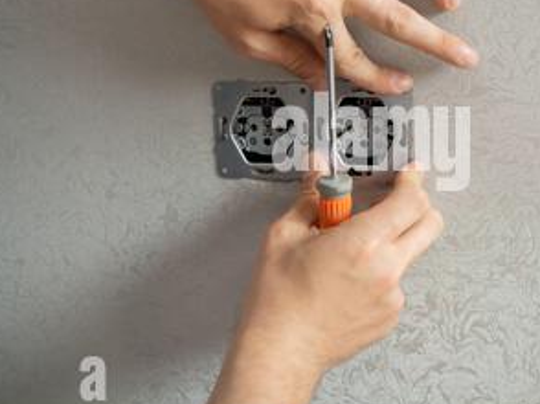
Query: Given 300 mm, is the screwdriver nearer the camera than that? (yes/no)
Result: no
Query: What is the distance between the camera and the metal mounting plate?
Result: 526 mm
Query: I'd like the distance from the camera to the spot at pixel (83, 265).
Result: 580 mm
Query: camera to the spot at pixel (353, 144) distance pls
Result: 517 mm
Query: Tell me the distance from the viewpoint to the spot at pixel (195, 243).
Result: 557 mm
